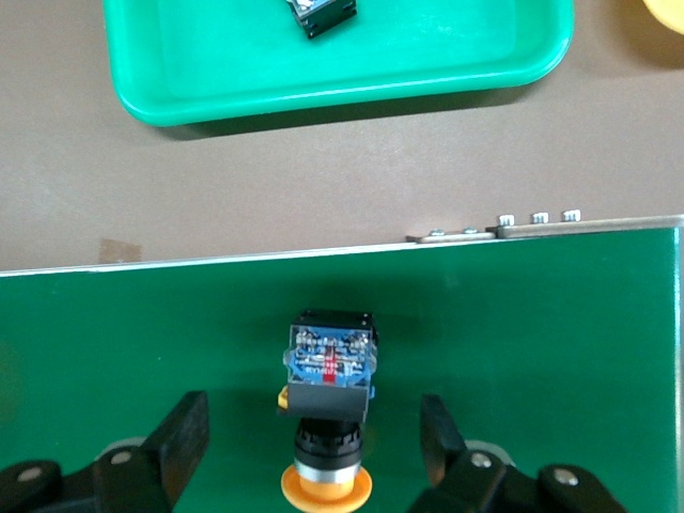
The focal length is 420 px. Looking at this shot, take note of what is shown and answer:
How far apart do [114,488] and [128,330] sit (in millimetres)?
115

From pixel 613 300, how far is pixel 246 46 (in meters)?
0.241

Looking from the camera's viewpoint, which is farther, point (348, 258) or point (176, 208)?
point (176, 208)

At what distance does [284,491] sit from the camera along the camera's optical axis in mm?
159

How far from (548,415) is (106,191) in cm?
28.6

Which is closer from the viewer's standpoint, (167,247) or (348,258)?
(348,258)

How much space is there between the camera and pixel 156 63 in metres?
0.252

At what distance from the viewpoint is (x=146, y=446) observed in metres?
0.116

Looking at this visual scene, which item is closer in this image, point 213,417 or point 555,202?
point 213,417

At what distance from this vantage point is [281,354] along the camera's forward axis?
0.626ft

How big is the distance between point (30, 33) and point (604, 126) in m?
0.360

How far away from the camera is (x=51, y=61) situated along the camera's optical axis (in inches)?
10.46

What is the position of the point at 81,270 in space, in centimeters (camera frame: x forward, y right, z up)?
(19.8, -12.7, -0.6)

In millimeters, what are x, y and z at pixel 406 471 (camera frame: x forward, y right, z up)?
(190, 29, -99)

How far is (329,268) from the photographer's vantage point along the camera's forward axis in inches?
7.29

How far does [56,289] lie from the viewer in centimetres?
19.9

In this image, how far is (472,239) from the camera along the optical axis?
18.1 cm

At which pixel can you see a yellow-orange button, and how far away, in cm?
[327, 494], 15.1 cm
